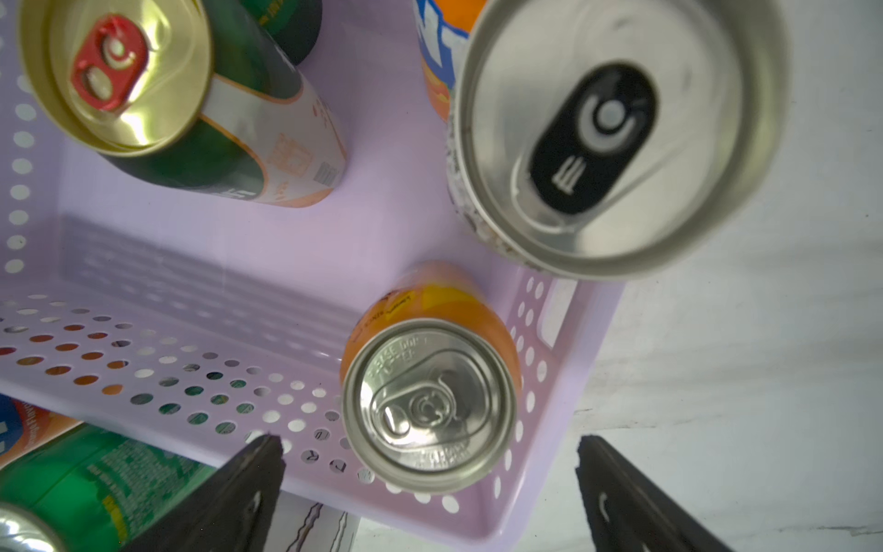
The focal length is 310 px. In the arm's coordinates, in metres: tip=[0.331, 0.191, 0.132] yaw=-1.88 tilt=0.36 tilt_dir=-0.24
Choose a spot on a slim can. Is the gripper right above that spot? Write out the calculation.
Slim can: at (430, 372)
Where the gripper would land: (432, 447)
Gap right in the image: about -0.001 m
Gap up in the image: about 0.023 m
Image right, in the arm's axes = (cos(yaw), sin(yaw)) = (cos(-1.88), sin(-1.88)) = (-0.304, -0.953)
Image up, in the arm's axes = (-sin(yaw), cos(yaw)) = (0.953, -0.304)
Move = gap right * image right + gap up * image up = -0.001 * (-0.304, -0.953) + 0.023 * (0.953, -0.304) = (0.022, -0.006) m
New position = tip + move = (0.331, 0.191) + (0.022, -0.006) = (0.353, 0.185) m
Distance to move = sqrt(0.022^2 + (-0.006)^2) = 0.023 m
Lined up (within 0.02 m)? 0.023 >= 0.02, so no
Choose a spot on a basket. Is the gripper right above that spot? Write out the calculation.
Basket: at (182, 307)
Where the gripper would land: (432, 447)
Gap right in the image: about -0.178 m
Gap up in the image: about 0.016 m
Image right, in the arm's axes = (cos(yaw), sin(yaw)) = (cos(-1.88), sin(-1.88)) = (-0.304, -0.953)
Image up, in the arm's axes = (-sin(yaw), cos(yaw)) = (0.953, -0.304)
Move = gap right * image right + gap up * image up = -0.178 * (-0.304, -0.953) + 0.016 * (0.953, -0.304) = (0.069, 0.165) m
New position = tip + move = (0.331, 0.191) + (0.069, 0.165) = (0.400, 0.356) m
Distance to move = sqrt(0.069^2 + 0.165^2) = 0.179 m
Lined up (within 0.02 m)? 0.179 >= 0.02, so no
